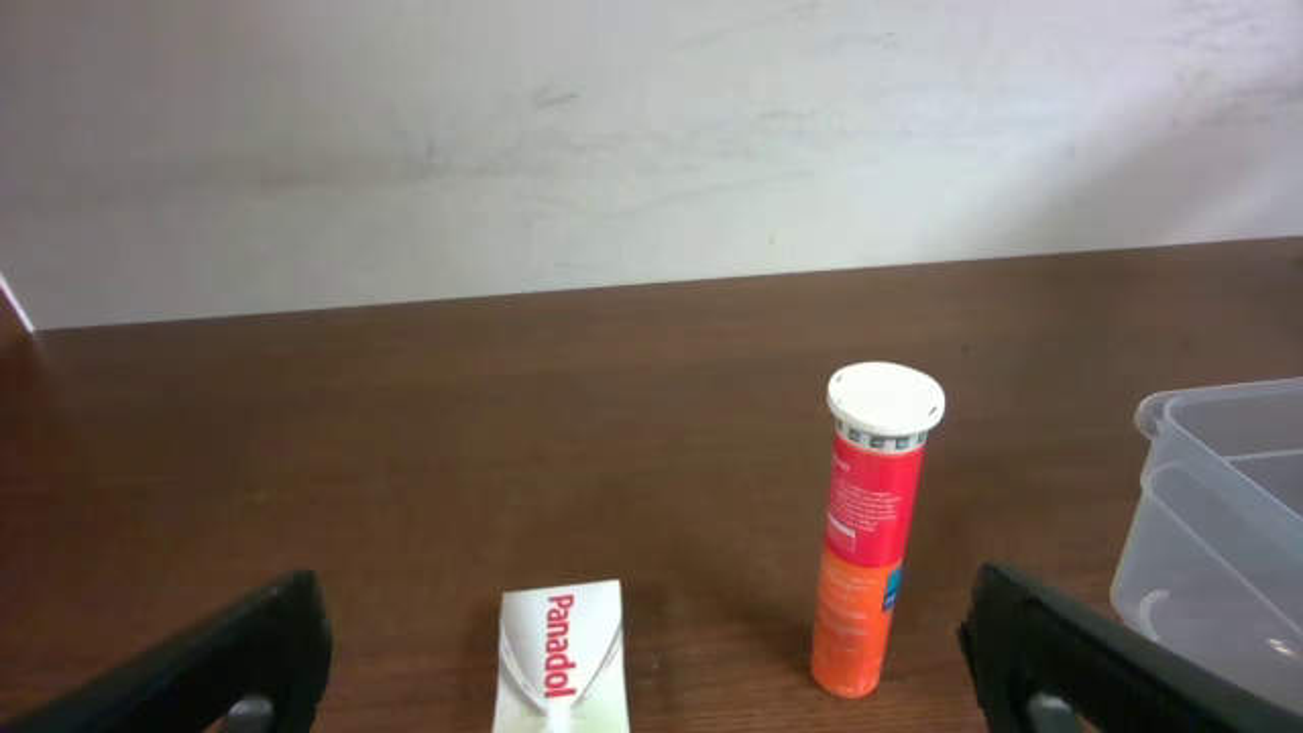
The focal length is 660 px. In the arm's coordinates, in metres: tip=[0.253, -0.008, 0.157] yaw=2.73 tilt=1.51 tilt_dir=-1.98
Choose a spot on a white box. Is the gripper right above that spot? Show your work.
White box: at (558, 622)
Going straight down, the gripper lands: below the picture
Gap right in the picture: about -0.043 m
Gap up in the picture: about 0.112 m
Picture right, in the arm's axes = (cos(yaw), sin(yaw)) = (cos(2.73), sin(2.73)) = (-0.916, 0.400)
Picture up, in the arm's axes = (-sin(yaw), cos(yaw)) = (-0.400, -0.916)
Move = gap right * picture right + gap up * picture up = -0.043 * (-0.916, 0.400) + 0.112 * (-0.400, -0.916) = (-0.005, -0.120) m
New position = tip + move = (0.253, -0.008) + (-0.005, -0.120) = (0.248, -0.128) m
Length of the move = sqrt((-0.005)^2 + (-0.120)^2) = 0.120 m
Lined up (within 0.02 m)? 0.120 >= 0.02, so no
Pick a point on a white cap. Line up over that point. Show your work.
White cap: at (884, 398)
Going straight down, the gripper lands: below the picture
Gap right in the picture: about 0.069 m
Gap up in the picture: about 0.103 m
Picture right, in the arm's axes = (cos(yaw), sin(yaw)) = (cos(2.73), sin(2.73)) = (-0.916, 0.400)
Picture up, in the arm's axes = (-sin(yaw), cos(yaw)) = (-0.400, -0.916)
Move = gap right * picture right + gap up * picture up = 0.069 * (-0.916, 0.400) + 0.103 * (-0.400, -0.916) = (-0.104, -0.067) m
New position = tip + move = (0.253, -0.008) + (-0.104, -0.067) = (0.149, -0.075) m
Length of the move = sqrt((-0.104)^2 + (-0.067)^2) = 0.124 m
Lined up before the move (within 0.02 m)? 0.124 >= 0.02, so no
